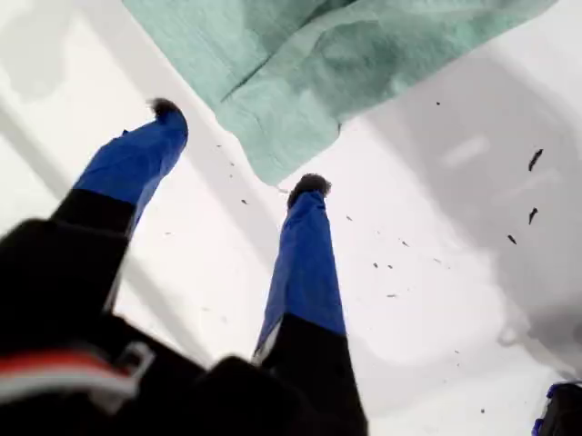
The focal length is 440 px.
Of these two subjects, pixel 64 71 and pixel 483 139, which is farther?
pixel 64 71

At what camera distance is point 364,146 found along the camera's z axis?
224 mm

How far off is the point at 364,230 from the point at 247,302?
13.1 centimetres

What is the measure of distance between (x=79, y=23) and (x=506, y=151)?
0.233 meters

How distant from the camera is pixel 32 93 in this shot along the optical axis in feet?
0.989

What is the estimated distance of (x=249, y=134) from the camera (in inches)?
9.83

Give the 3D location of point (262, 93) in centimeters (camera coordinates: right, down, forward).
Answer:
(-1.3, -6.5, 23.0)

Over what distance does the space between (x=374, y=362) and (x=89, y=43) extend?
281mm

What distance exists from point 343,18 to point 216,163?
117mm

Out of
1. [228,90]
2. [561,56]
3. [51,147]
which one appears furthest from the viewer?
[51,147]

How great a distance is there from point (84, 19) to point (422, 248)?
0.226 meters

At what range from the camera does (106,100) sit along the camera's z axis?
27.7 centimetres

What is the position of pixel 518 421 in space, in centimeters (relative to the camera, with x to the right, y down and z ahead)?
(15.5, 13.7, 30.3)

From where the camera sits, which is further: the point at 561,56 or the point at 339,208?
the point at 339,208

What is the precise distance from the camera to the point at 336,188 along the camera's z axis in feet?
0.812

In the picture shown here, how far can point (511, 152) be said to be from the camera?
197mm

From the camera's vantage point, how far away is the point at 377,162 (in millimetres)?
227

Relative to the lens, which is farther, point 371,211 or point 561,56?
point 371,211

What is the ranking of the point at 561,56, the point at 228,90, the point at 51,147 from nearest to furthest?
1. the point at 561,56
2. the point at 228,90
3. the point at 51,147

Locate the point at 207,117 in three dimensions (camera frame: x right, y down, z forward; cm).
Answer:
(-4.6, -5.7, 25.4)

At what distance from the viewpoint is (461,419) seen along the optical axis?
1.068 feet

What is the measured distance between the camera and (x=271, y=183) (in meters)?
0.265

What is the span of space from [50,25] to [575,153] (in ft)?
0.919
